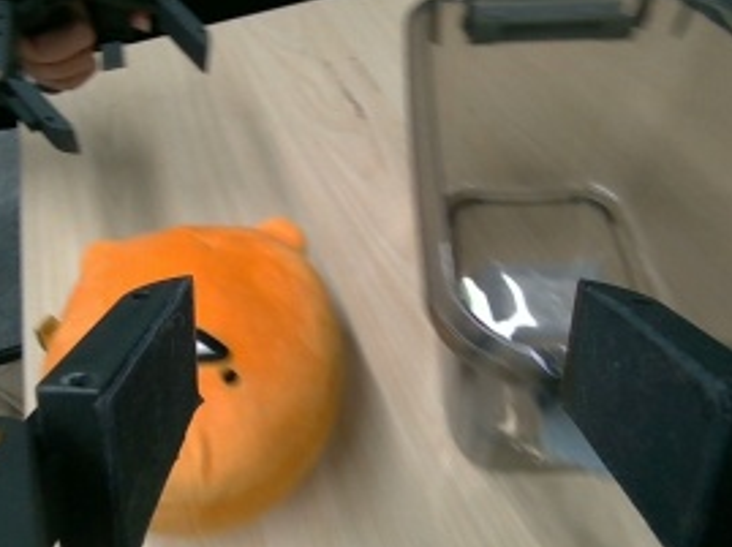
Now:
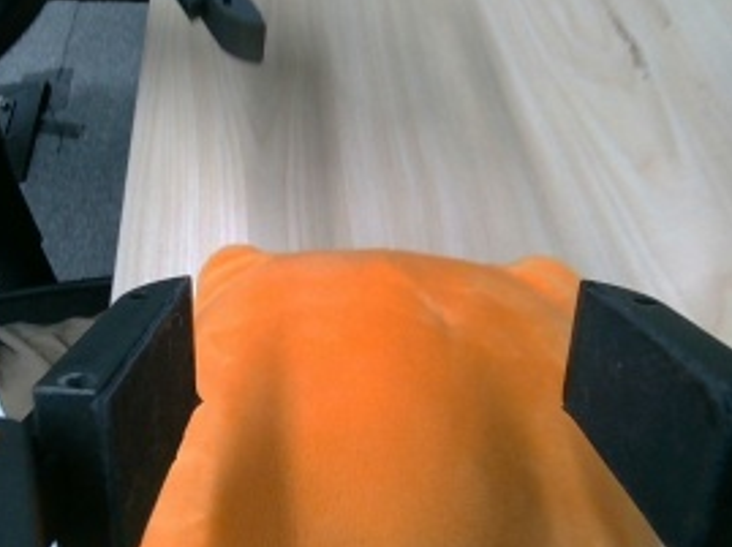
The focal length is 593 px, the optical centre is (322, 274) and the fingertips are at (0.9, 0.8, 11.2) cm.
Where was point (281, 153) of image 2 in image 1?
[132, 209]
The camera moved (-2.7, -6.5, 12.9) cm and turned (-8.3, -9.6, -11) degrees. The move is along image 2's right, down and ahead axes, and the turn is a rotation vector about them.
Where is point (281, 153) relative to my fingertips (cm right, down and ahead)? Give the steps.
Same point in image 1: (132, 209)
Lens distortion: small
Without the rotation = (132, 209) rotated by (8.3, 9.6, 11) degrees = (256, 99)
Shift in y = 99 - 153 = -54 px
Pixels from centre = 99 - 274 = -175 px
Depth = (focal length * move down - pixels from centre * move ahead) / shift = (593 * (-6.5) - (-175) * 12.9) / (-54) = (-3854.5 - (-2257.5)) / (-54) = -1597 / (-54) = 29.6 cm
Right of the camera = (x - centre x) * depth / focal length = (281 - 322) * 29.6 / 593 = -2.0 cm
Down from the camera = (y - centre y) * depth / focal length = (153 - 274) * 29.6 / 593 = -6.0 cm
From the fingertips = (right, down, depth) - fingertips = (-2.0, -6.0, 29.6) - (0.9, 0.8, 11.2) = (-2.9, -6.8, 18.4) cm
Between the fingers? no
